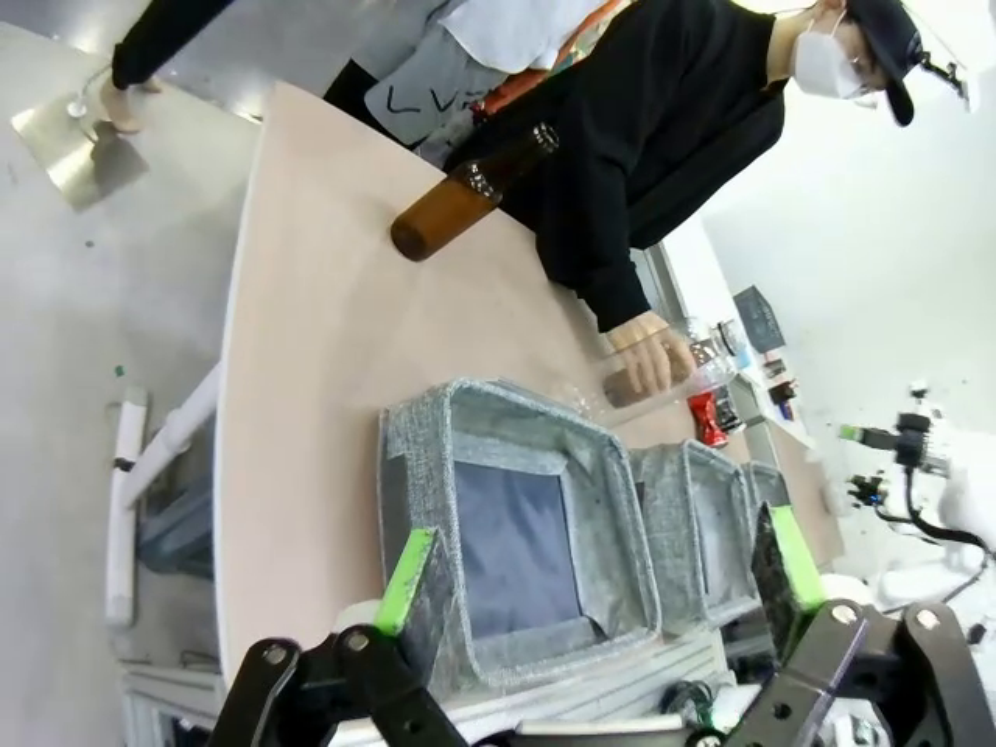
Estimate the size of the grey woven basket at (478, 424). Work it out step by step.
Physical size ≈ 22.4 cm
Edge pixels: (478, 382), (542, 679)
Size in pixels = √((542 - 478)² + (679 - 382)²) = 304 px
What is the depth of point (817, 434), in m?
3.00
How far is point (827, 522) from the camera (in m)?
2.15
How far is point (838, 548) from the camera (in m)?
2.24
